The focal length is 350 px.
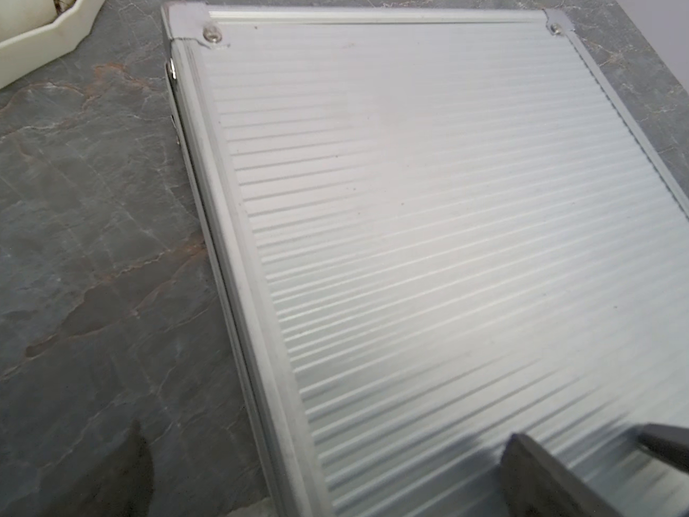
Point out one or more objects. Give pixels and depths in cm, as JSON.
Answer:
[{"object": "silver aluminium case", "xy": [465, 218], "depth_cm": 12.7}]

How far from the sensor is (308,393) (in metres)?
0.091

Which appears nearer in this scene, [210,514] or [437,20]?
[210,514]

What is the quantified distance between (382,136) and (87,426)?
0.472ft

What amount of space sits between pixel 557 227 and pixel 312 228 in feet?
0.308

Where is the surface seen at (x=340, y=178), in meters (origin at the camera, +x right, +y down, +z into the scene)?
(-0.002, -0.025, 0.117)

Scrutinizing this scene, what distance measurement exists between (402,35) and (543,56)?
0.076 m

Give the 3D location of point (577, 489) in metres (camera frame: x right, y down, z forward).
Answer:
(0.047, 0.044, 0.077)

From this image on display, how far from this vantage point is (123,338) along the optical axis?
0.436ft

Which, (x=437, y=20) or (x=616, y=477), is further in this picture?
(x=437, y=20)

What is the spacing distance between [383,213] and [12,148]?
6.34 inches

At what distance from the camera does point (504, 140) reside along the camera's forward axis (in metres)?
0.148

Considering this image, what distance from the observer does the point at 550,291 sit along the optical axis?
0.127 m

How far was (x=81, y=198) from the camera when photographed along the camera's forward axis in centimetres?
14.5

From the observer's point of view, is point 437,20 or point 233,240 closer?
point 233,240

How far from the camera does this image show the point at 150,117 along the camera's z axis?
16.9 cm

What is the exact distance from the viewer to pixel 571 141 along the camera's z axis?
0.530ft

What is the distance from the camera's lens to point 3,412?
0.113 metres
